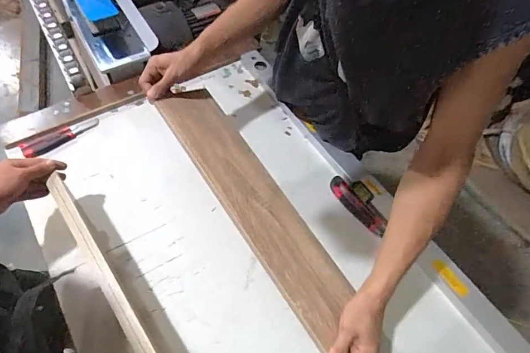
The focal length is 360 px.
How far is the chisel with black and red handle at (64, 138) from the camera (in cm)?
84.8
